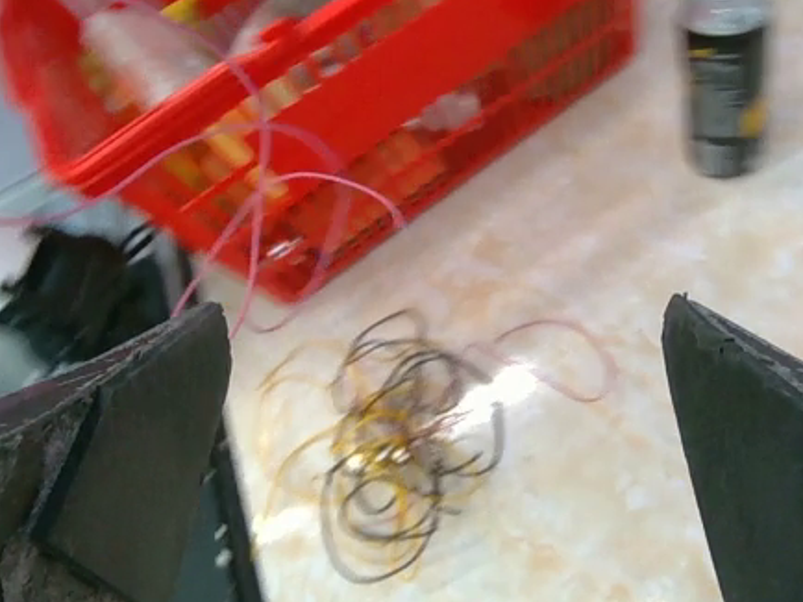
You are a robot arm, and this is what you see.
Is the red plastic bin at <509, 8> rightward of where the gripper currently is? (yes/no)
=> yes
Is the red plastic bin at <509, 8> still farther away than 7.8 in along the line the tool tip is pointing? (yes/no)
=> yes
